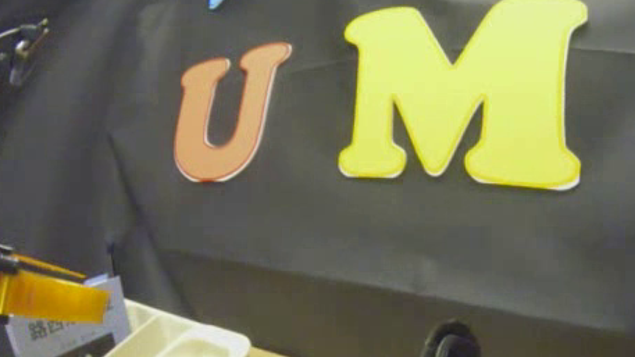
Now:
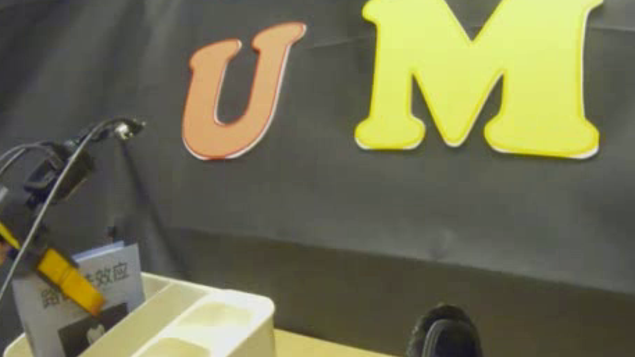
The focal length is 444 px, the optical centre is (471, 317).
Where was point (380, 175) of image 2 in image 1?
[362, 204]
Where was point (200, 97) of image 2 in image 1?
[191, 118]
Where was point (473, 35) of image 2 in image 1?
[453, 58]
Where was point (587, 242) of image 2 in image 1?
[567, 275]
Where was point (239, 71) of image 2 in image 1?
[228, 92]
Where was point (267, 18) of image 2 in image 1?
[254, 37]
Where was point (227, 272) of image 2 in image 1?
[216, 298]
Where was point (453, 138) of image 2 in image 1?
[434, 167]
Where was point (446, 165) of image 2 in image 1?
[427, 195]
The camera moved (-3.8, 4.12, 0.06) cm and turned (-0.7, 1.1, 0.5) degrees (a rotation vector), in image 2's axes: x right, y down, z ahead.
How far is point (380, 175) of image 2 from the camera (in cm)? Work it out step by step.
Match in image 1: (362, 204)
Lens distortion: too large to triangulate
Estimated depth ≈ 61.3 cm
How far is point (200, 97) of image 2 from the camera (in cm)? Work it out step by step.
Match in image 1: (191, 118)
Lens distortion: too large to triangulate
Estimated depth ≈ 67.3 cm
